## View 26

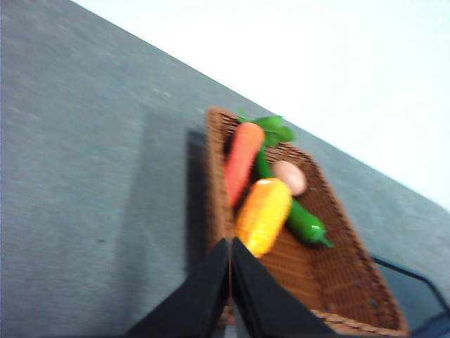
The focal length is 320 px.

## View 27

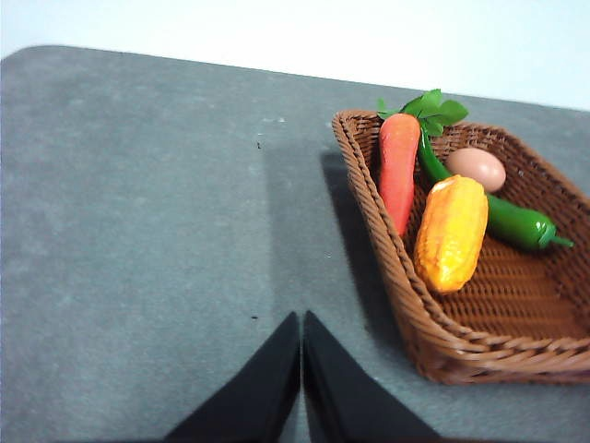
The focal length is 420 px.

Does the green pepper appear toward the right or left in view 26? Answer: right
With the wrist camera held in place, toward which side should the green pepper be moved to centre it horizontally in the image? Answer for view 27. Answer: left
